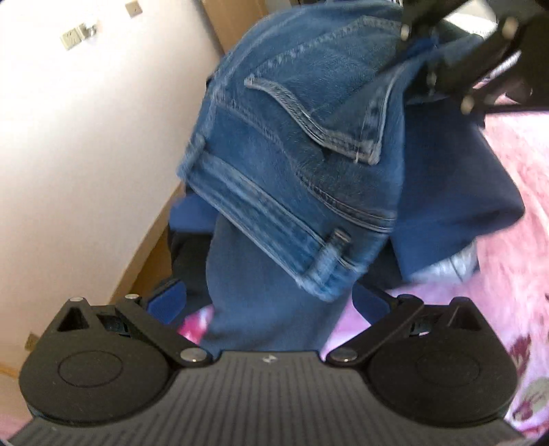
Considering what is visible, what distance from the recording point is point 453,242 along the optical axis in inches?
6.86

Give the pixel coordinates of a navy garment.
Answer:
(446, 178)

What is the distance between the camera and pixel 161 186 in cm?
123.9

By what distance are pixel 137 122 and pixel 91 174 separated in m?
0.348

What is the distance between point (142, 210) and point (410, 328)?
4.265ft

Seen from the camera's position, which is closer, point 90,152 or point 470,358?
point 470,358

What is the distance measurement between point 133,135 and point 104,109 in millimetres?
207

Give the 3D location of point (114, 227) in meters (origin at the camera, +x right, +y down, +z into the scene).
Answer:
(-0.758, 0.001, 1.028)

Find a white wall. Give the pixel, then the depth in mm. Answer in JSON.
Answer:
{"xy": [86, 137], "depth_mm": 829}

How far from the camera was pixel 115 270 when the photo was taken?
41.45 inches

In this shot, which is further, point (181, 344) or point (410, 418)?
point (181, 344)

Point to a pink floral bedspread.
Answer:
[508, 274]

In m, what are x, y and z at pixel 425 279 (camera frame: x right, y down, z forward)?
(0.131, 0.045, 0.191)

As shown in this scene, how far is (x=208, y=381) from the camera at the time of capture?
5.1 centimetres

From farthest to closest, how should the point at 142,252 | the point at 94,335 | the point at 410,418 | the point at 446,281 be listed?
the point at 142,252
the point at 446,281
the point at 94,335
the point at 410,418

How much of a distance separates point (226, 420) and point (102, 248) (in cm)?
122.7

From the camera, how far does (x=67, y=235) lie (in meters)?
0.814

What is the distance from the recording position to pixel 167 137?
4.009 ft

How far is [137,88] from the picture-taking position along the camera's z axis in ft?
3.260

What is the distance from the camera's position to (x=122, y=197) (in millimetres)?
1046
